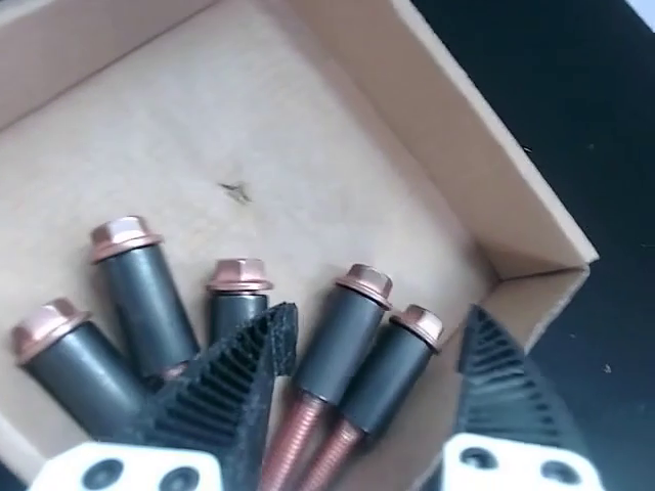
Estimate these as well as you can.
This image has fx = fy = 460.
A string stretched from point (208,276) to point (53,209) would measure two inches.
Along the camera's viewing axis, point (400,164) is eight inches out.
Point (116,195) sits six inches from the camera.
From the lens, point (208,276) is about seven inches away.
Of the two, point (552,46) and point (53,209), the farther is point (552,46).
